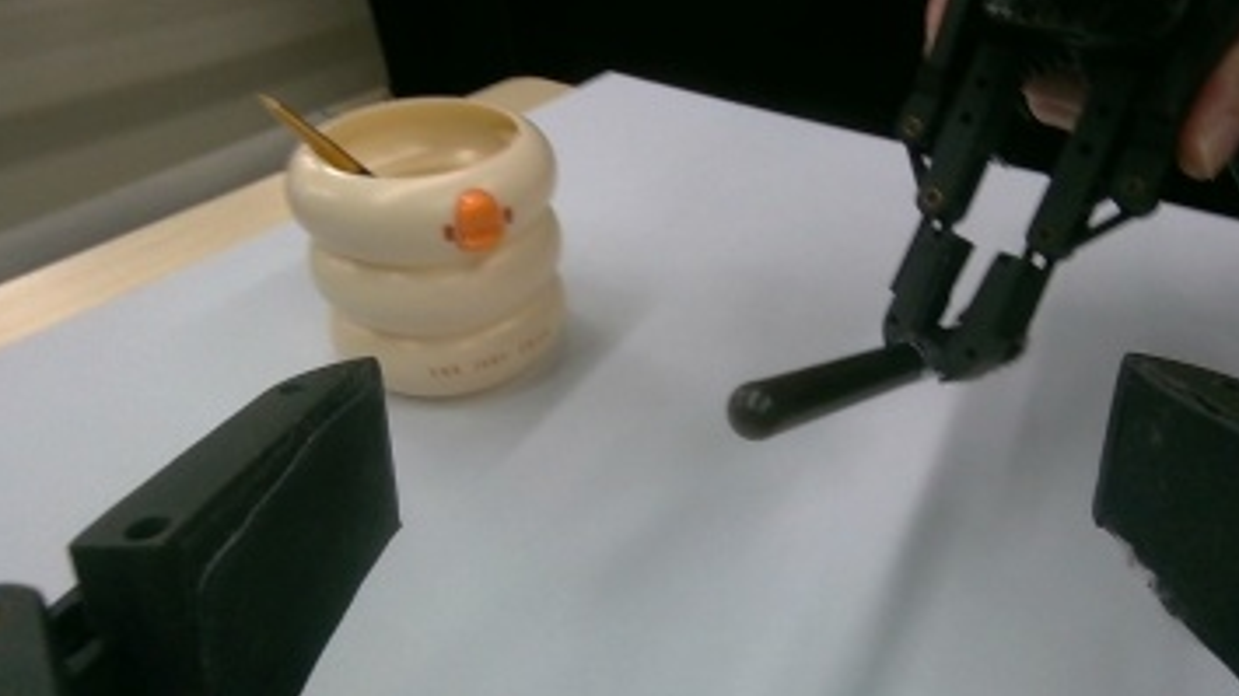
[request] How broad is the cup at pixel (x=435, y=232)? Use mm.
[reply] 96 mm
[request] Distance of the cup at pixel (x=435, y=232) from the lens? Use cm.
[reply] 26.8 cm
